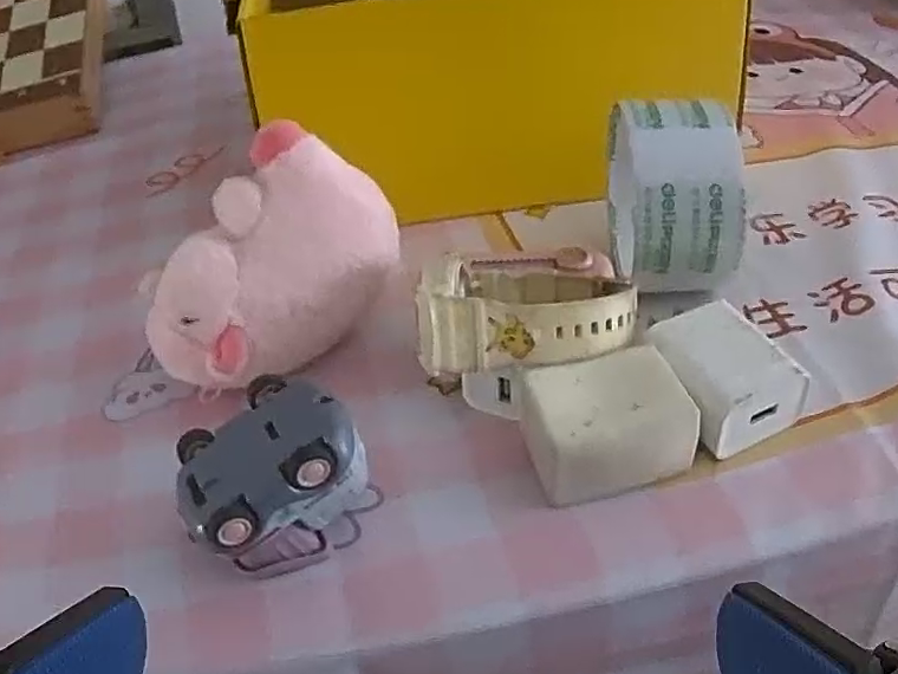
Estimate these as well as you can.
Query: In the sentence 'the yellow box at 493,83 is ___ than the toy car', which word makes the sentence false, bigger or smaller?
Result: smaller
Query: To tow the toy car further from the centre of the photo, which side of it should the rope be tied to, left or right?
Result: left
Query: Suppose the yellow box at 493,83 exactly fills one box and the toy car exactly fills another. Which box holds the yellow box at 493,83, the smaller box or the bigger box?
Result: the bigger box
